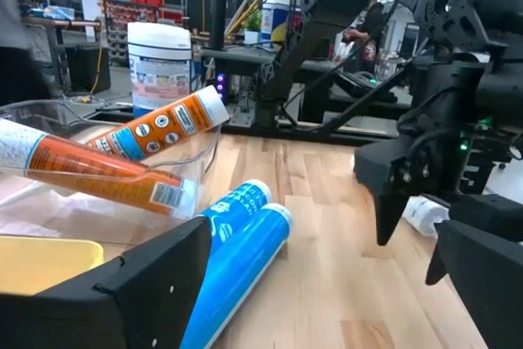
Sideways direction for the orange-and-white caulk tube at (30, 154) to reach alignment with the gripper, in image terms: right.
In camera directions, the orange label at (146, 189) must be moved to the orange-and-white caulk tube at (30, 154) by 94 mm to the left, 34 mm up and 30 mm back.
